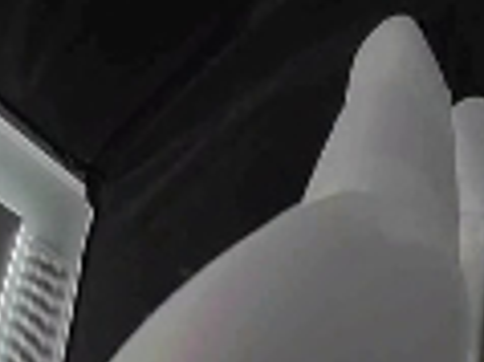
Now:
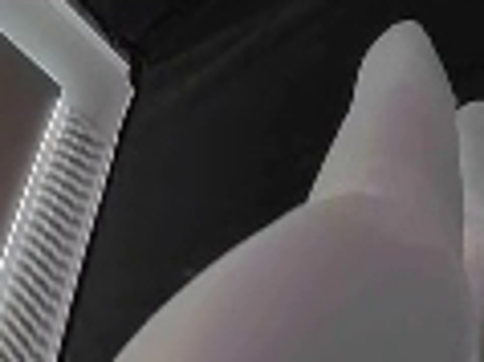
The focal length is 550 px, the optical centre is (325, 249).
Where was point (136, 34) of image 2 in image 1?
[91, 155]
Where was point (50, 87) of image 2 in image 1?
[10, 219]
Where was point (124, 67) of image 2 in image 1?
[81, 189]
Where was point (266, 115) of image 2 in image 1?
[224, 220]
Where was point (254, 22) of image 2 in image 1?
[204, 128]
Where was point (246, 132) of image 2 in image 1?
[206, 239]
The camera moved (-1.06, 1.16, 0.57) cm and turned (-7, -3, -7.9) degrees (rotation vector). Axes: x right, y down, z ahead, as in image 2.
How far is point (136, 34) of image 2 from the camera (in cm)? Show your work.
Match in image 1: (91, 155)
Lens distortion: too large to triangulate
Depth by eye ≈ 166.1 cm
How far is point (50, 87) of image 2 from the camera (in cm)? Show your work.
Match in image 1: (10, 219)
Lens distortion: too large to triangulate
Depth by eye ≈ 143.7 cm
